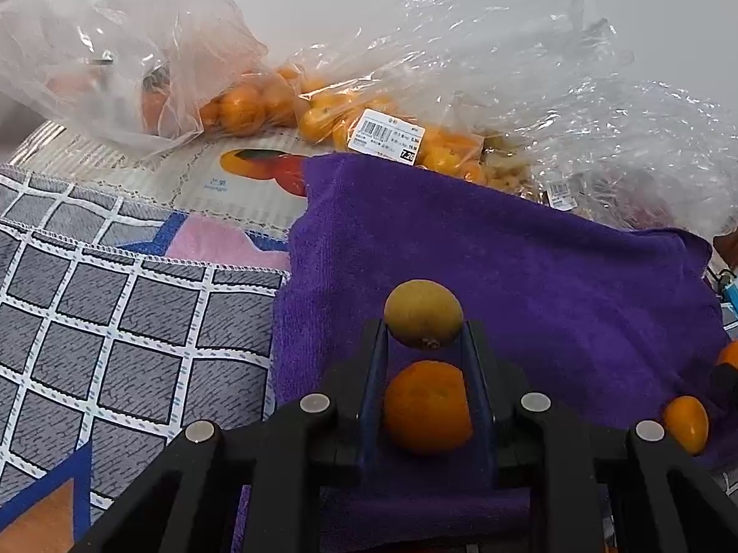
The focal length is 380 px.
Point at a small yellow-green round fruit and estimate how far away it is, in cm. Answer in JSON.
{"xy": [422, 314], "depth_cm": 11.1}
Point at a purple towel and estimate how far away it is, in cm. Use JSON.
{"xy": [529, 273], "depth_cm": 26.6}
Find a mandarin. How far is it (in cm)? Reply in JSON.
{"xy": [427, 407], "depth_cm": 13.5}
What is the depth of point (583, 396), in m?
0.195
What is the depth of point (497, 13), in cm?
26.9
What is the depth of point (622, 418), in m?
0.189
